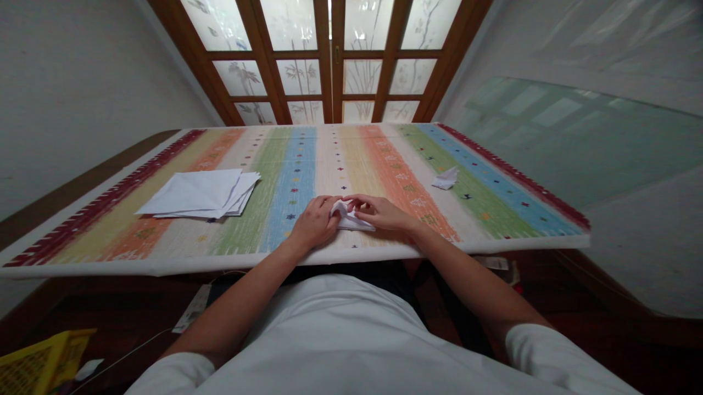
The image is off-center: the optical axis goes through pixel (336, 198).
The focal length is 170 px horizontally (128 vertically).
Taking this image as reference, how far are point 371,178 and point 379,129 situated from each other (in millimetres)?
473

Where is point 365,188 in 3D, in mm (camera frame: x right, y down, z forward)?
(87, -40, 516)

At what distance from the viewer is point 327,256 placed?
35.3cm

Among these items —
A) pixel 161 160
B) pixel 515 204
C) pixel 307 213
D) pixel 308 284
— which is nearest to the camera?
pixel 307 213

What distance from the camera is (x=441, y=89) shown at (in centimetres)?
181.4

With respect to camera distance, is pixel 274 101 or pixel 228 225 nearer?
pixel 228 225

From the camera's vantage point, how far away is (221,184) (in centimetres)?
50.6

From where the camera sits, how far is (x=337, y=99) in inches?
76.96

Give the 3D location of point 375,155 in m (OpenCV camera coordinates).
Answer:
(0.149, -0.223, 0.660)

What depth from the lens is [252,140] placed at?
753 millimetres

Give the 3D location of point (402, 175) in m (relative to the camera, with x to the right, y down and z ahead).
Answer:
(0.219, -0.103, 0.565)

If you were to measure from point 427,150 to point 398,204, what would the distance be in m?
0.407

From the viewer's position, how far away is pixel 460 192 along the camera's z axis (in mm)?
500

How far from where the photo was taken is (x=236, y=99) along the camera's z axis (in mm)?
1894

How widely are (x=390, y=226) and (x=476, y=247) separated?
0.215 metres

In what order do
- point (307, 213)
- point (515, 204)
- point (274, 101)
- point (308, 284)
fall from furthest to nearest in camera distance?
point (274, 101), point (515, 204), point (308, 284), point (307, 213)

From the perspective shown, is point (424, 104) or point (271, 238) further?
point (424, 104)

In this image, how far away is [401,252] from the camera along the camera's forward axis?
14.32 inches

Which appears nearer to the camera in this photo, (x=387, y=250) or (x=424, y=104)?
(x=387, y=250)

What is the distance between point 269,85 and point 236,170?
1.902 metres

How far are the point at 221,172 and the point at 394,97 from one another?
2.221 metres

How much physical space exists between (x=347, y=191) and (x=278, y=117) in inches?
85.53

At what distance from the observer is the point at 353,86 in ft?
6.039
